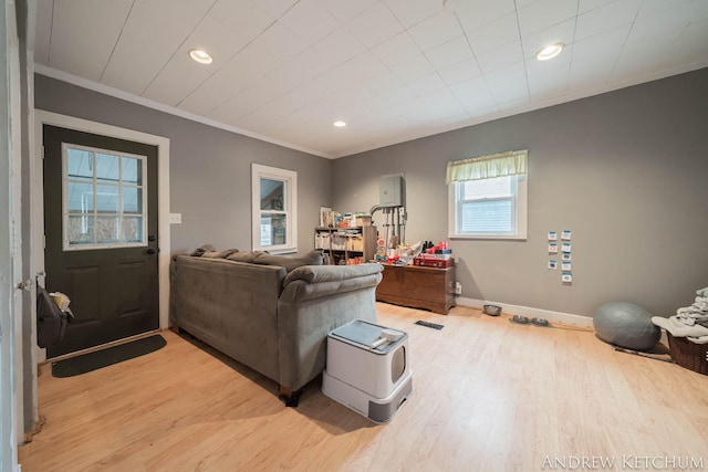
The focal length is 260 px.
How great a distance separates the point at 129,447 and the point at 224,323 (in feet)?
2.94

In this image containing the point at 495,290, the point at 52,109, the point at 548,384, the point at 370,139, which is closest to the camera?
the point at 548,384

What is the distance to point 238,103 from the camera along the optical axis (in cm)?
294

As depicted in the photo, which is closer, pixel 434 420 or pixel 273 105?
pixel 434 420

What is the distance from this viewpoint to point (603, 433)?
4.68 feet

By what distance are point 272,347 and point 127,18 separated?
7.98 feet

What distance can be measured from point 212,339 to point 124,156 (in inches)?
83.7

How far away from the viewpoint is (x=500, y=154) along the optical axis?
331cm

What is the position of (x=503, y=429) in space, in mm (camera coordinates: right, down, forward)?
(846, 1093, 1470)

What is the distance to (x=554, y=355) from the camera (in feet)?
7.50

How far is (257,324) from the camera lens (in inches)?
73.5

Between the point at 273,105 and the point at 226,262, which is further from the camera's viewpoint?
the point at 273,105

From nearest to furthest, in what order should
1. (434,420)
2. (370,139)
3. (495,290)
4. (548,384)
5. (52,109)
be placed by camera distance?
(434,420) < (548,384) < (52,109) < (495,290) < (370,139)

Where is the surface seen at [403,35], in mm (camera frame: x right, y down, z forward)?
(367, -1493, 1941)

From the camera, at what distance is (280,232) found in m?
4.38

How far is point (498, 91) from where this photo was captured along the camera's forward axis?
2783mm

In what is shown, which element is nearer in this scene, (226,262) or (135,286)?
(226,262)

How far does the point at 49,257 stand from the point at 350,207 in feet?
12.3

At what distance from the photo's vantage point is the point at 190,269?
2607 mm

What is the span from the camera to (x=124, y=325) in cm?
266

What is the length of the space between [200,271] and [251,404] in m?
1.34

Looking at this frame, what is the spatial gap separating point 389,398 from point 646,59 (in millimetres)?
3473

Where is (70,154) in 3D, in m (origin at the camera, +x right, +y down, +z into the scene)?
(-2.62, -0.76, 2.40)
